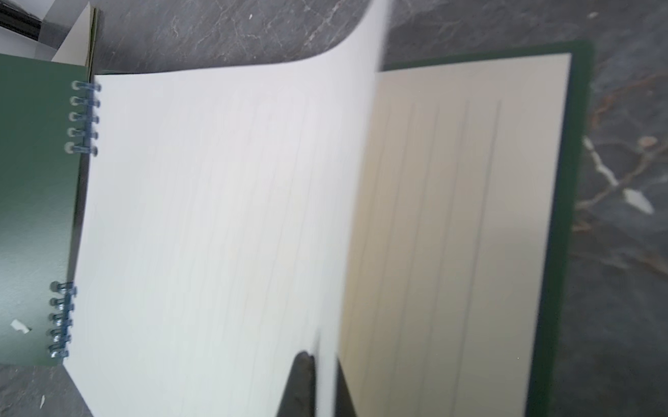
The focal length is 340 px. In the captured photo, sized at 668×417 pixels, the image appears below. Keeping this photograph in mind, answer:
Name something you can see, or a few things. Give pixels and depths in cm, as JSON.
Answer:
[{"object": "cream top page", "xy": [218, 212], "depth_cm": 15.0}]

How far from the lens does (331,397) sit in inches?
3.09

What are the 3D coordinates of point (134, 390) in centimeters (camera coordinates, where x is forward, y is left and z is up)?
(18.6, 10.7, -9.0)

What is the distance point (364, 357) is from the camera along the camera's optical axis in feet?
0.38

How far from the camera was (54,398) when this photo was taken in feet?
0.91

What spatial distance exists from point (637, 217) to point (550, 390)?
0.144 ft

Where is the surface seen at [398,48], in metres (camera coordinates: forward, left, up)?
(0.127, -0.024, 0.058)

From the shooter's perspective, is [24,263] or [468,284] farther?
[24,263]

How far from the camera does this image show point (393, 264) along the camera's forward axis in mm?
113

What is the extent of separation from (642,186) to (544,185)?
0.02 meters

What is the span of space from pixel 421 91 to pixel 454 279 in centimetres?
5.9

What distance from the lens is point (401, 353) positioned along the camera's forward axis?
10.9 centimetres

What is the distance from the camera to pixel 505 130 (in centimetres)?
10.1

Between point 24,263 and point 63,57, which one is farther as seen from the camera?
point 63,57

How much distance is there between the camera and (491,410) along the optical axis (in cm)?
9.6

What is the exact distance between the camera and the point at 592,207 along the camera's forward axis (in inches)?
3.52

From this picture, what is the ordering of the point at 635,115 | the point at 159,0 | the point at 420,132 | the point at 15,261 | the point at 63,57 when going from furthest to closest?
the point at 63,57
the point at 159,0
the point at 15,261
the point at 420,132
the point at 635,115

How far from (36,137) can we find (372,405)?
0.25 metres
